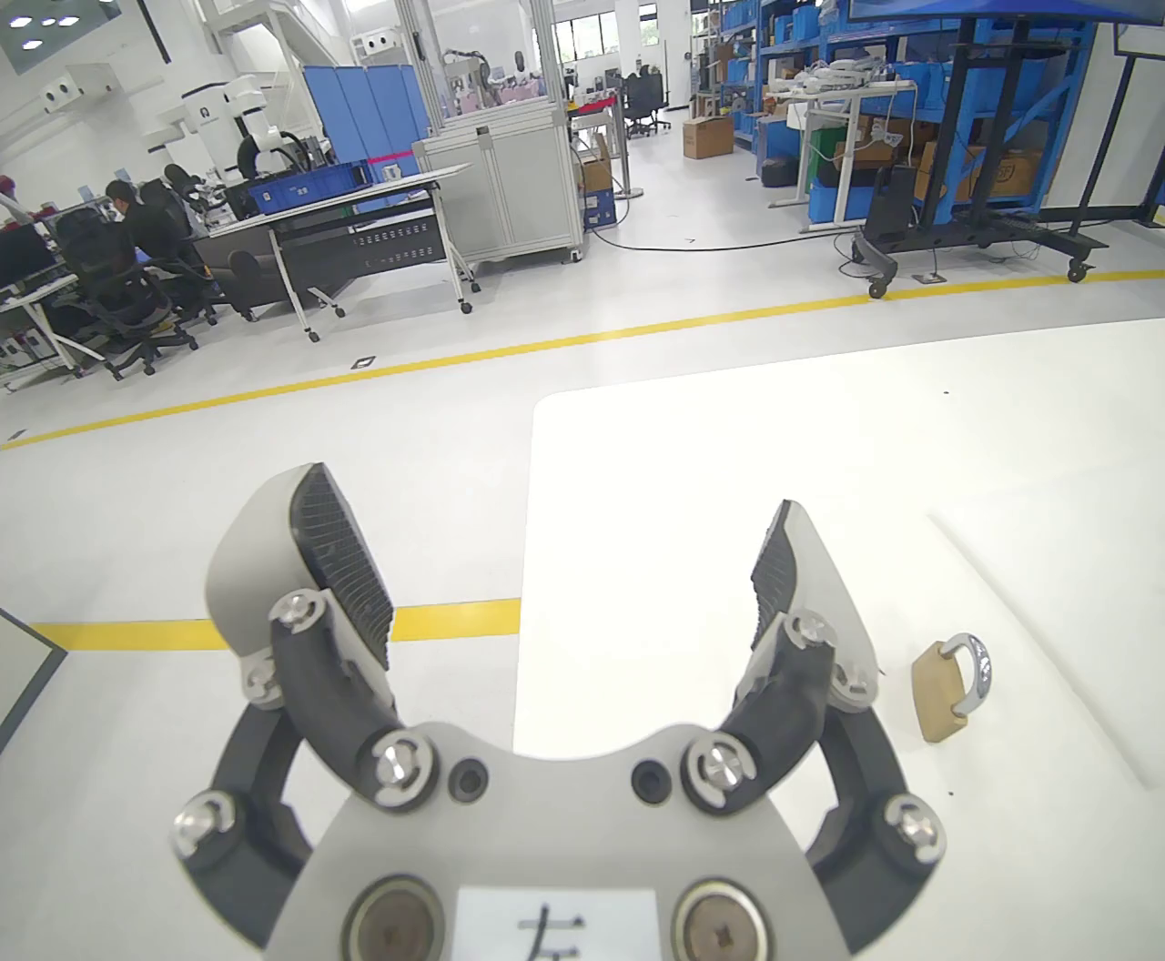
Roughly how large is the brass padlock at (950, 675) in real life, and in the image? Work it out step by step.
Real size ≈ 4.1 cm
Opposite edges: (941, 643), (964, 725)
Size in pixels = √((964 − 941)² + (725 − 643)²) = 85 px
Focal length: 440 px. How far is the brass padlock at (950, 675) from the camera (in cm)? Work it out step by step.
Depth = focal length × real size / size in pixels = 440 × 4.1 / 85 = 21.2 cm
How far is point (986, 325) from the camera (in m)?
1.733
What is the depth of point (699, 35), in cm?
562.8
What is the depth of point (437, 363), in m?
2.258
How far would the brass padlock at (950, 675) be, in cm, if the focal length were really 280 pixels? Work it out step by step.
Depth = focal length × real size / size in pixels = 280 × 4.1 / 85 = 13.5 cm
